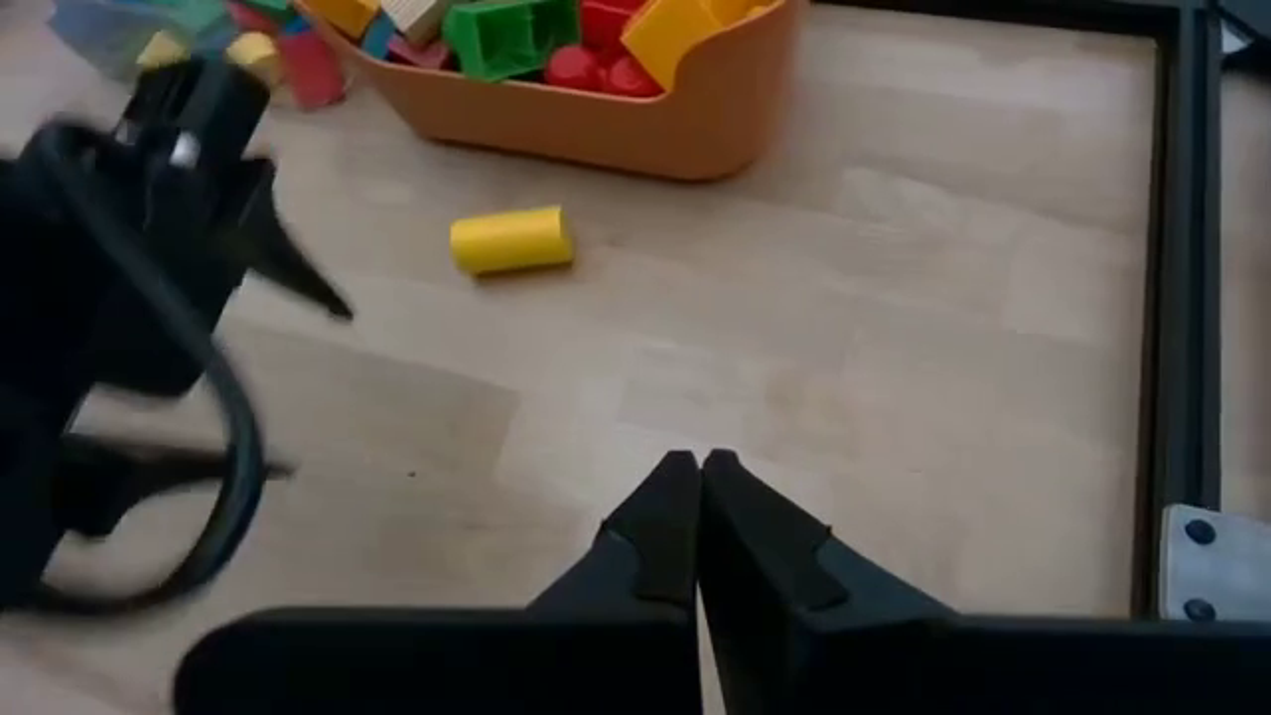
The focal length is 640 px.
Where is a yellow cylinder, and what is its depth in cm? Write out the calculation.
Position in the image: (513, 243)
Endpoints: (451, 250), (570, 234)
Span in the image = √((570 − 451)² + (250 − 234)²) = 120 px
Actual span ≈ 6.5 cm
Distance = focal length × actual span / span in the image = 640 × 6.5 / 120 = 34.7 cm
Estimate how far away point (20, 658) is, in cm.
31.2
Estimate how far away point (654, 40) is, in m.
0.311
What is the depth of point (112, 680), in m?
0.303
